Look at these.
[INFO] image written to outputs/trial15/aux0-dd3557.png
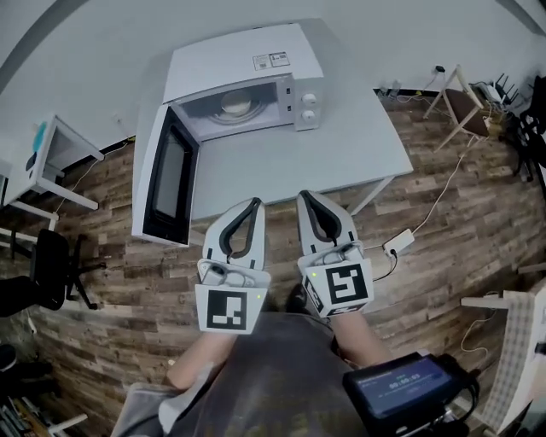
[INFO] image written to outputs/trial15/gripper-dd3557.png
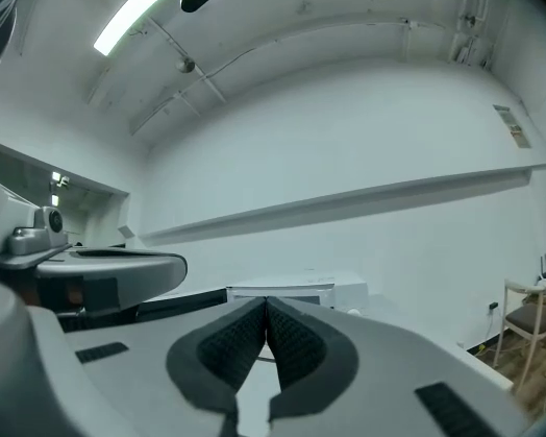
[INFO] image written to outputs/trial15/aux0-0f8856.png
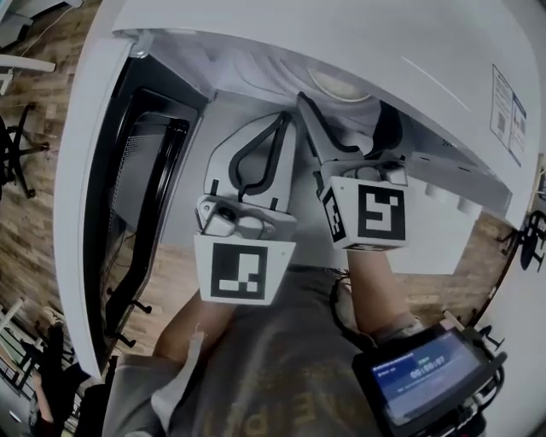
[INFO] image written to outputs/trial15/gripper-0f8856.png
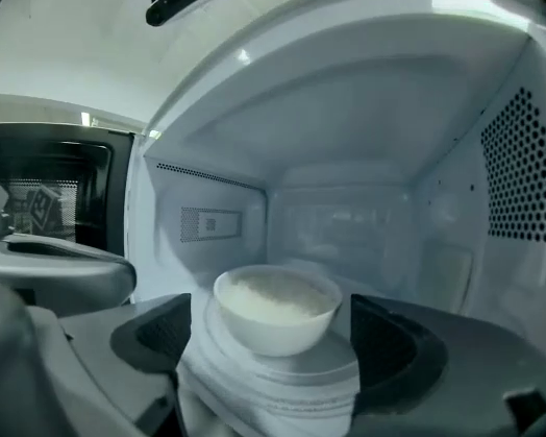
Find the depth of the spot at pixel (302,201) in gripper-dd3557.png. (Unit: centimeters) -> 106.0 cm
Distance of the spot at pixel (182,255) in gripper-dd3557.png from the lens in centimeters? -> 152.6 cm
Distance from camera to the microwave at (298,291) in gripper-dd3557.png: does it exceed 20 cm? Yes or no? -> yes
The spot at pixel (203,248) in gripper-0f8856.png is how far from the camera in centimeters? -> 24.4 cm
